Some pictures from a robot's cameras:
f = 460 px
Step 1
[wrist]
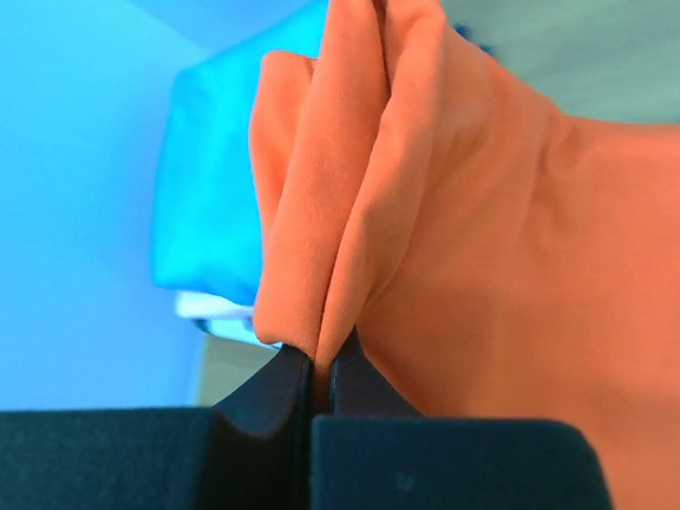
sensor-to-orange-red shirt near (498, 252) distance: 15.5 cm
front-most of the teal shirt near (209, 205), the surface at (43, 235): the teal shirt near (209, 205)
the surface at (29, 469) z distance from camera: 3.1 cm
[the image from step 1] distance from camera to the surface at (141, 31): 45.0 cm
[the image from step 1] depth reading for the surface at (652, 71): 22.6 cm
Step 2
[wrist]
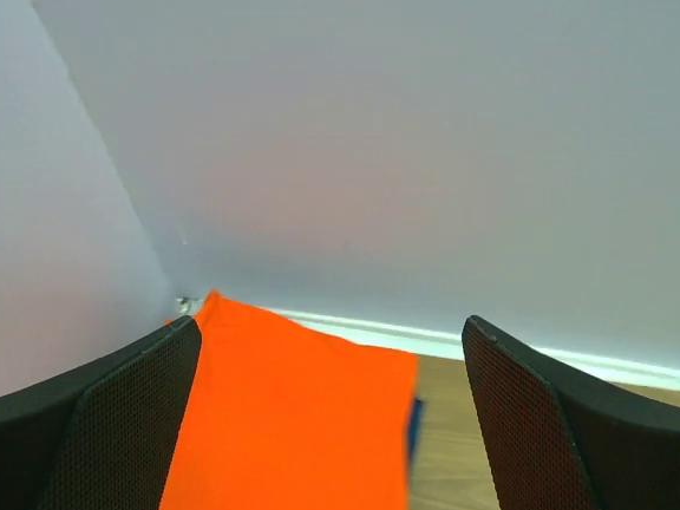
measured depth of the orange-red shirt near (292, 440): 38.1 cm
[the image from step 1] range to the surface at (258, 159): 13.6 cm
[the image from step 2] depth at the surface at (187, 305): 58.7 cm
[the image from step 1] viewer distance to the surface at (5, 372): 36.0 cm
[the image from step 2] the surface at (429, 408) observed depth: 48.6 cm
